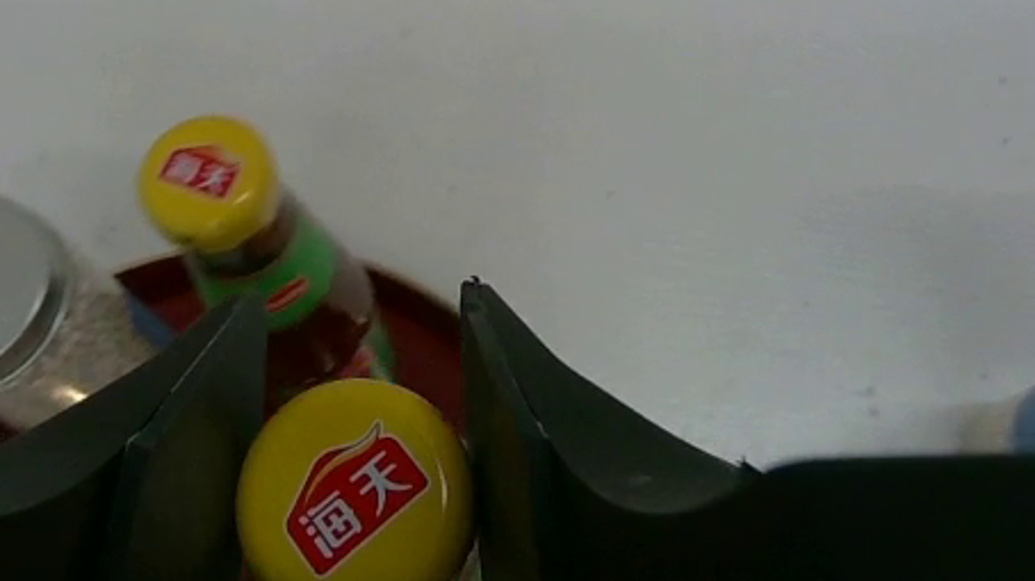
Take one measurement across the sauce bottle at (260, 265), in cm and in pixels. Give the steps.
Physical span ~ 3.8 cm
Edges: (203, 300), (321, 228)
Span in pixels = sqrt((321 - 203)**2 + (300 - 228)**2) = 138 px
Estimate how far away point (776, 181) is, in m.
0.397
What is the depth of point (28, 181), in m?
0.446
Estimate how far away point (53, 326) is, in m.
0.255
